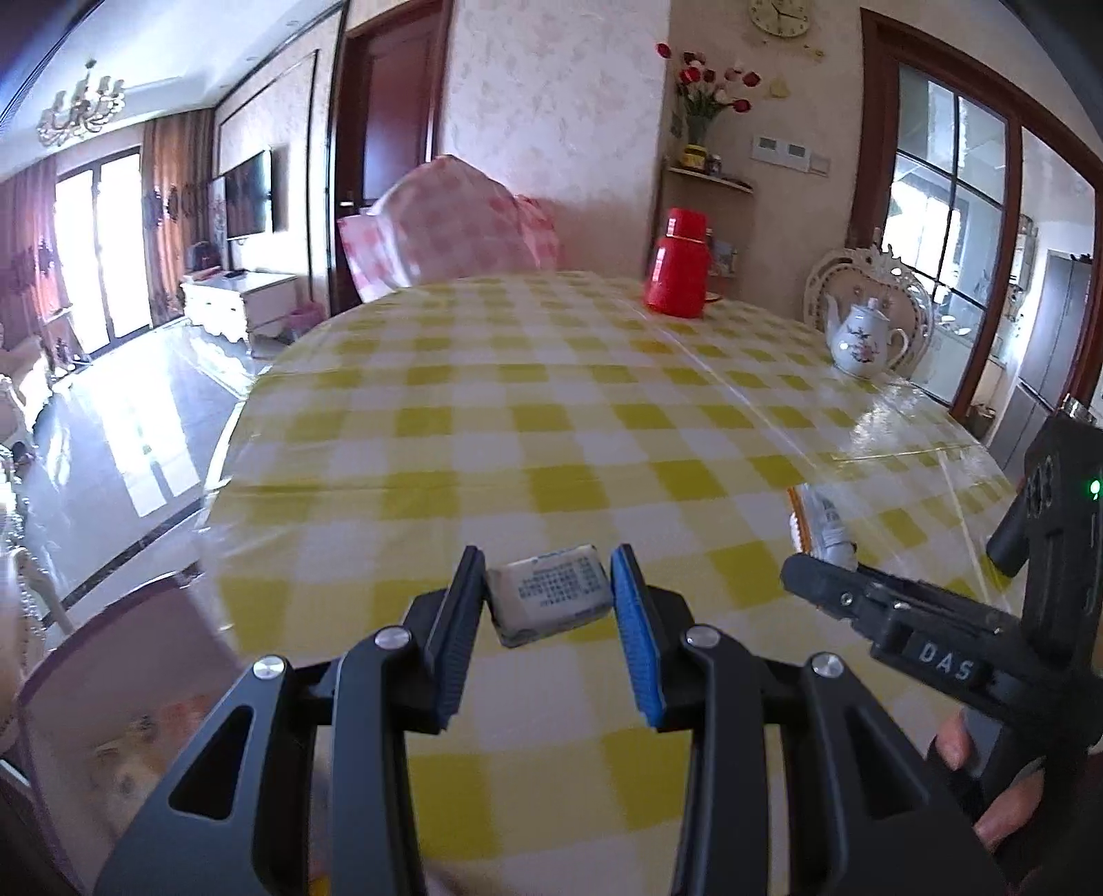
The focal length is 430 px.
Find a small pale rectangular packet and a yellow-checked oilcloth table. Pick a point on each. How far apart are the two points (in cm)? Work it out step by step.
Small pale rectangular packet: pixel (550, 595), depth ≈ 11.4 cm
Yellow-checked oilcloth table: pixel (552, 428), depth ≈ 41.6 cm
Difference in the image plane ≈ 6.4 cm
Depth difference = 41.6 - 11.4 = 30.2 cm
Total distance = √(difference in the image plane² + depth difference²) = √(6.4² + 30.2²) = 30.9 cm
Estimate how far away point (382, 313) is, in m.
0.70
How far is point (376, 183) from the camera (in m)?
1.93
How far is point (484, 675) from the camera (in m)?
0.20
